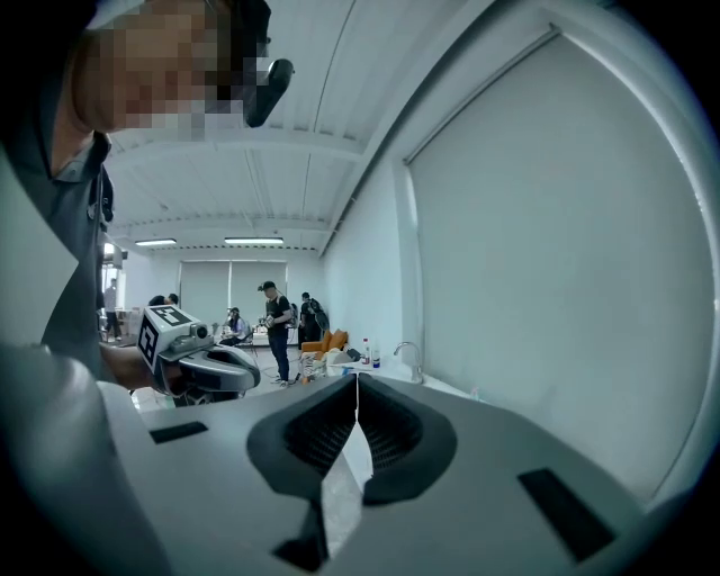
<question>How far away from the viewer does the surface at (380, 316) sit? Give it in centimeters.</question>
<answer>It's roughly 152.6 centimeters from the lens.</answer>
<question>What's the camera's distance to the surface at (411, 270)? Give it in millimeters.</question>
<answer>About 1274 millimeters.</answer>
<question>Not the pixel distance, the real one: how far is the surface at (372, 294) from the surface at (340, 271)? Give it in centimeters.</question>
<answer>137.8 centimeters or so.</answer>
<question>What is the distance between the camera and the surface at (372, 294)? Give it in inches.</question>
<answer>Its depth is about 66.4 inches.</answer>
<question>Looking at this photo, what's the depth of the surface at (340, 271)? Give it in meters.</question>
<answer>Looks like 2.933 meters.</answer>
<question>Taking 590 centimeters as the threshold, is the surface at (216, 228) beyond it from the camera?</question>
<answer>No</answer>
